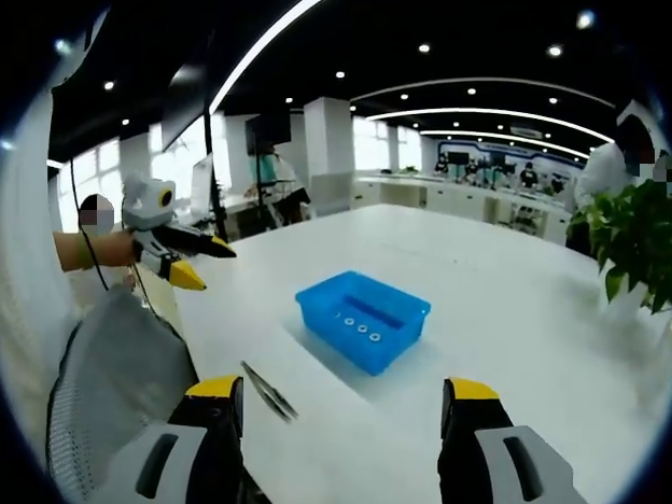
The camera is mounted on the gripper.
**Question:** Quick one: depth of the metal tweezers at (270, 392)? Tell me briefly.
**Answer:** About 22.5 centimetres.

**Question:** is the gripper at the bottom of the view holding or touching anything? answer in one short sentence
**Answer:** no, it's open and isn't holding anything.

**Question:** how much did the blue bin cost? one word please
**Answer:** unknown

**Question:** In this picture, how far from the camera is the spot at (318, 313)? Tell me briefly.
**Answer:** Estimated at 30.1 centimetres.

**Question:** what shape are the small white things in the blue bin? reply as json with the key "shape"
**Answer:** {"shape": "ring"}

